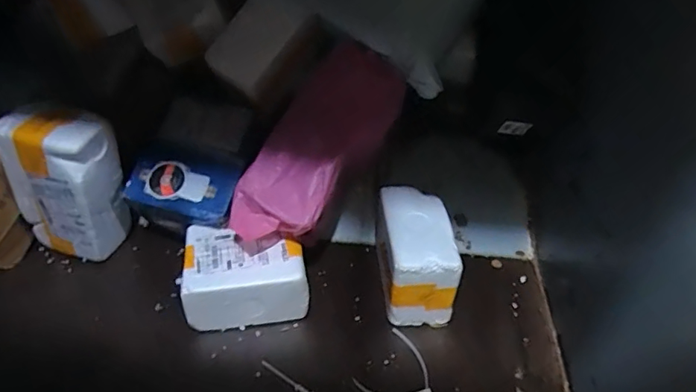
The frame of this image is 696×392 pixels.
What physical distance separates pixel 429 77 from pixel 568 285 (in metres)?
0.365

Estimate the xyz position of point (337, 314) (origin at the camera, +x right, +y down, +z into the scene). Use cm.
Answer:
(-1.6, 17.8, 76.4)

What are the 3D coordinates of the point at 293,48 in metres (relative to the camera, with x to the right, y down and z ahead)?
(-0.080, -0.214, 0.742)

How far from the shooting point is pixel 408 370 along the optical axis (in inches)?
26.86

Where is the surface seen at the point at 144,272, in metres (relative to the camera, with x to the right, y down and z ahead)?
(-0.322, 0.121, 0.810)

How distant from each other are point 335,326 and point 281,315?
3.24 inches

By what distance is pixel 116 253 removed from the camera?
83.4 cm

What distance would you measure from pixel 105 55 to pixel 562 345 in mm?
766

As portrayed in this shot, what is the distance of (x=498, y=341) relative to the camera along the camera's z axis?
72.8 cm

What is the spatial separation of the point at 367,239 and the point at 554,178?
31.7 centimetres

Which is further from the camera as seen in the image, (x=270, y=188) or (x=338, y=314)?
(x=338, y=314)

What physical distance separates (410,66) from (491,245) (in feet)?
1.093

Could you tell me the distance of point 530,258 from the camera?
85.5 cm

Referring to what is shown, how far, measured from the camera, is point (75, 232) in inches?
30.04

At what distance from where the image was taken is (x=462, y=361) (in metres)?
0.699

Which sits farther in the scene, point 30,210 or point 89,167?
point 30,210

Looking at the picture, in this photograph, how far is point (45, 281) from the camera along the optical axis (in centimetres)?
79.3

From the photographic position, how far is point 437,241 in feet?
2.254

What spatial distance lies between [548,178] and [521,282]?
0.563 feet

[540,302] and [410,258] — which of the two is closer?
[410,258]

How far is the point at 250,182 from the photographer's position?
0.692m
